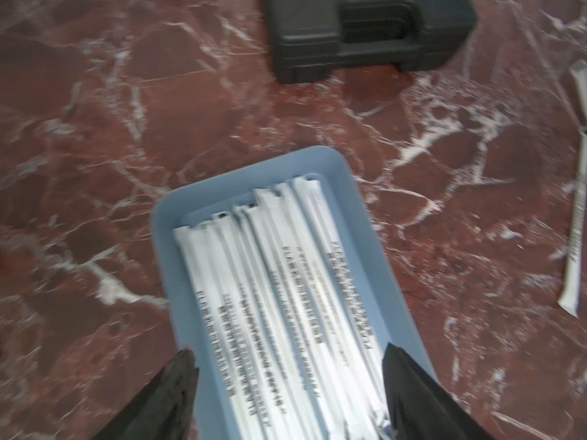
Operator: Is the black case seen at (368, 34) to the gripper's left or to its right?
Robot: right
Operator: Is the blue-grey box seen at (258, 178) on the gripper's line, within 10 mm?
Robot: No
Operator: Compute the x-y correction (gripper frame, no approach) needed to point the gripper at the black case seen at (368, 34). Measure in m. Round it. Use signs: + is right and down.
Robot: 0.09, -0.14
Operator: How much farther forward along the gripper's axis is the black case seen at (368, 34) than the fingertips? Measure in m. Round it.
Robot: 0.29
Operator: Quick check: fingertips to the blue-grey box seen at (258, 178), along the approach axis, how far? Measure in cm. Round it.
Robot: 18
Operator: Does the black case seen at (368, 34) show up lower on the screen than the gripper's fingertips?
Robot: No
